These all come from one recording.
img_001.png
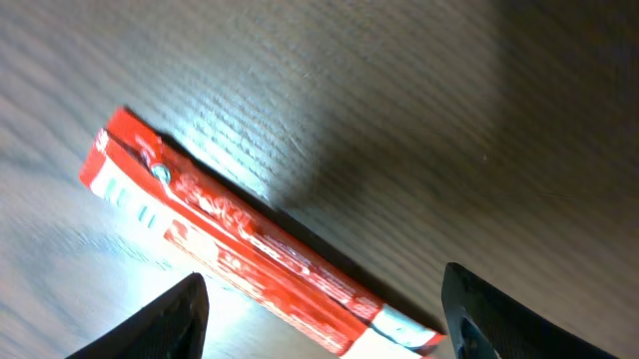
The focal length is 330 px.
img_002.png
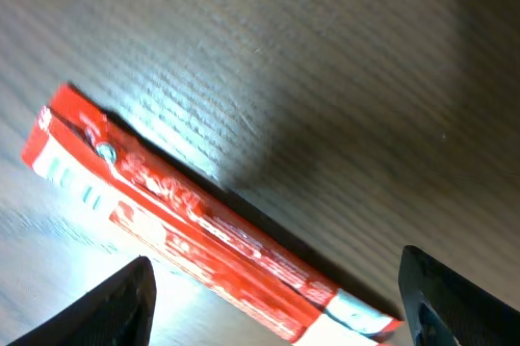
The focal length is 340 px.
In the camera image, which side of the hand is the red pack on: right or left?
left
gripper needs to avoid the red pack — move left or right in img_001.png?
right
